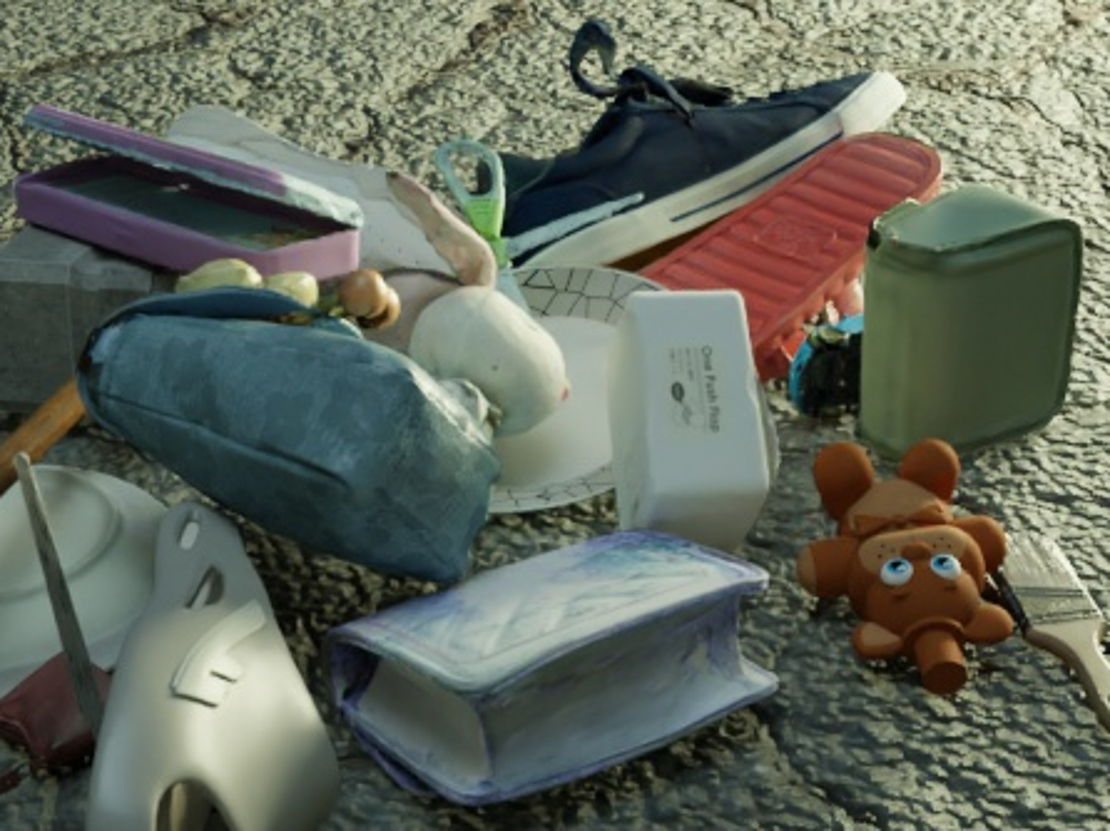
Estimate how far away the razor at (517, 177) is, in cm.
136.4
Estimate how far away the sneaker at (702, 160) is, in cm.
131.7
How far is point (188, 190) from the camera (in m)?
1.135
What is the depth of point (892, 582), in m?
0.966
